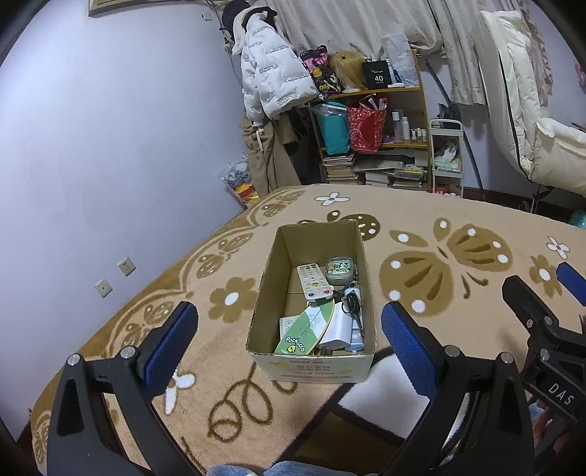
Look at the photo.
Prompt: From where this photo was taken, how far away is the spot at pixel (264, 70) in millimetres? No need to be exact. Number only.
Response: 875

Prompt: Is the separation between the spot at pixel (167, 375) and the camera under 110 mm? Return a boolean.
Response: True

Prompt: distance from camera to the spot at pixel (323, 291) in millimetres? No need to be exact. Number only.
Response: 322

